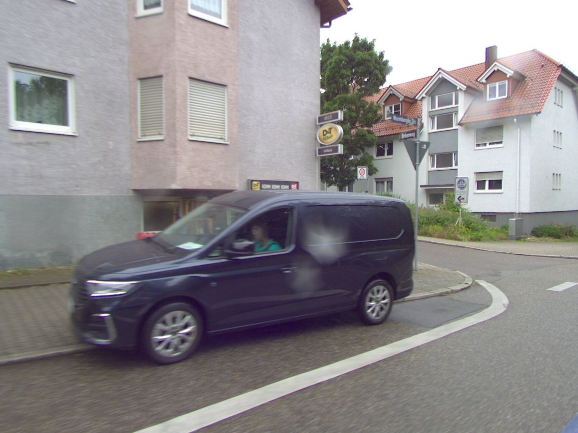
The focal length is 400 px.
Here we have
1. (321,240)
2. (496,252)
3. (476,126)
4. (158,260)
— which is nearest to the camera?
(158,260)

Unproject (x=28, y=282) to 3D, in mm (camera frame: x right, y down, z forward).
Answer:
(-4940, 1203, 7376)

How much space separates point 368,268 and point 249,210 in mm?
1926

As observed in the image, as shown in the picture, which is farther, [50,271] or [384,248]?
[50,271]

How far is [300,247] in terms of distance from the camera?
4.87m

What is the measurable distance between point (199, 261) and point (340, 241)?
6.46ft

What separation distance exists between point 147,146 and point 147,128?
41cm

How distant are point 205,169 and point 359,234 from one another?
5.10m

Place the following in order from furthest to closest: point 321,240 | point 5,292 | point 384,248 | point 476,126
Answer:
point 476,126 > point 5,292 > point 384,248 > point 321,240

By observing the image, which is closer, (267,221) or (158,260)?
(158,260)

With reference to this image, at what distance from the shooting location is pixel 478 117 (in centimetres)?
2546

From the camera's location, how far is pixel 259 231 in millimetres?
5187

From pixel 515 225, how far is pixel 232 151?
1752 centimetres

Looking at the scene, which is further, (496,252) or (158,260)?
(496,252)

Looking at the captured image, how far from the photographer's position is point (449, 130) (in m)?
27.5

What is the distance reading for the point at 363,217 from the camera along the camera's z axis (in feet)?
18.2

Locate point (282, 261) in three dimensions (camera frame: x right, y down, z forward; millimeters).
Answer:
(-84, 516, 4737)

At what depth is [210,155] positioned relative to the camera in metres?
9.54

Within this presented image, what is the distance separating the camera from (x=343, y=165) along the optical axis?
28107mm

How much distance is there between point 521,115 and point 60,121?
24454mm

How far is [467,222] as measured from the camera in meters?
19.2

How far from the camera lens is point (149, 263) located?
4.00 m

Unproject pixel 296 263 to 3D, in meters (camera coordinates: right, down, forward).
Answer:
(0.08, 0.54, 4.84)
